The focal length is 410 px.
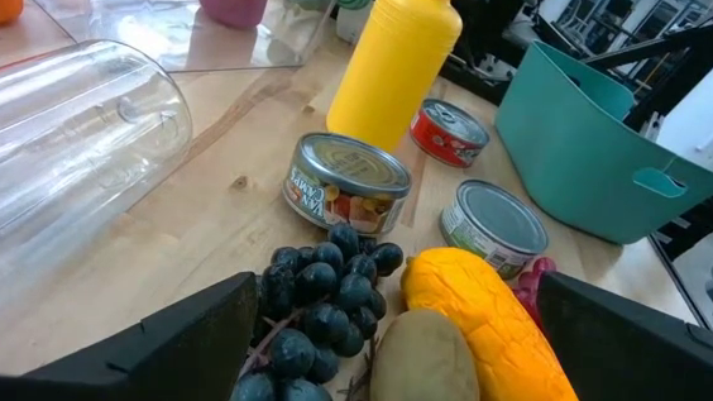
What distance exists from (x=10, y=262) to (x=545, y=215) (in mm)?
449

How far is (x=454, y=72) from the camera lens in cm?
68.1

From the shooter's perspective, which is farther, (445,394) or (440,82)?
(440,82)

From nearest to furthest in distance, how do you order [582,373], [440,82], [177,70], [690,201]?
1. [582,373]
2. [177,70]
3. [690,201]
4. [440,82]

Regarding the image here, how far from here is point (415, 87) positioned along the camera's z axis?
0.333 m

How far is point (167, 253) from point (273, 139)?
0.485ft

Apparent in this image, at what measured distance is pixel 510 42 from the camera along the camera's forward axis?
37.18 inches

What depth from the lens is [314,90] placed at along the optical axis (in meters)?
0.440

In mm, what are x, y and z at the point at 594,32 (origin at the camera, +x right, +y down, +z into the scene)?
(2268, -1598, 3877)

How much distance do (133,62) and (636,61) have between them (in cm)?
71.0

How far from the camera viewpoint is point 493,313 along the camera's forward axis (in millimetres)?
209

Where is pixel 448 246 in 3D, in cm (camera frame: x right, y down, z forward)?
(7.2, 3.6, 32.1)

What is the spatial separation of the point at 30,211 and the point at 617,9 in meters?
4.698

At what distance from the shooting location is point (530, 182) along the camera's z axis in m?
0.465

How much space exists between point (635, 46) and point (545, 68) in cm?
28.4

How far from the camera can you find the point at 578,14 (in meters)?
3.910

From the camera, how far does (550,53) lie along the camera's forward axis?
0.582 metres

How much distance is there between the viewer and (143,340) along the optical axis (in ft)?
0.220

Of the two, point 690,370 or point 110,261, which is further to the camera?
point 110,261

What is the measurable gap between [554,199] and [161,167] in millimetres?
382

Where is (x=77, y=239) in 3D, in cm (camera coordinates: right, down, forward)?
(-13.6, 1.9, 19.9)

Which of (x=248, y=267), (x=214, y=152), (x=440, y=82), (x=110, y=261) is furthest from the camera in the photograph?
(x=440, y=82)

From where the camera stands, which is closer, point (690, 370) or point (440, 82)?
point (690, 370)
